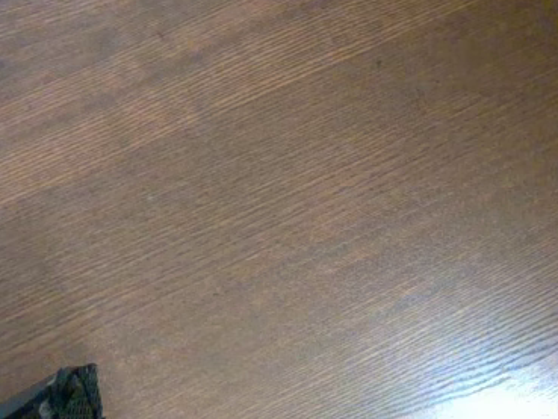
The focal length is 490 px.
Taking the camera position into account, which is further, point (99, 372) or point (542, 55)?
point (542, 55)

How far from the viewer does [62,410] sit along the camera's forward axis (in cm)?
8.6

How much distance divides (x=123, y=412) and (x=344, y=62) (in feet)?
0.97

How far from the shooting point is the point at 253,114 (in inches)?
14.38

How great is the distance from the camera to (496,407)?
1.163ft

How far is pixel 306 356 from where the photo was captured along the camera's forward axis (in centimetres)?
35.4

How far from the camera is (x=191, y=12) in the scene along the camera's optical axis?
36.9 centimetres

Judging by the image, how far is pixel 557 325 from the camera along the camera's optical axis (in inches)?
14.17

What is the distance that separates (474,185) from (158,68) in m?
0.25

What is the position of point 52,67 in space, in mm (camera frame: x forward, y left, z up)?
(363, 159, 100)

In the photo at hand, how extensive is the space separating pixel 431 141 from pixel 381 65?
0.07 m

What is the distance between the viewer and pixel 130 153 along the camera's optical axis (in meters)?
0.36

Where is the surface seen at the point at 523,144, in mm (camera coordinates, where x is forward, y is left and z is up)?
(369, -193, 51)

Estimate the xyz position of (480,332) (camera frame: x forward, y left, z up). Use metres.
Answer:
(0.358, -0.153, -0.093)

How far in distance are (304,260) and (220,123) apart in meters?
0.12

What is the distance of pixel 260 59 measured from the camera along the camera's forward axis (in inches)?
14.50

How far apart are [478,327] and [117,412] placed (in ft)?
0.88

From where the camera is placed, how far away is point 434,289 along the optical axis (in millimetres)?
359

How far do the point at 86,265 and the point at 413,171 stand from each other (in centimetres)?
24.4
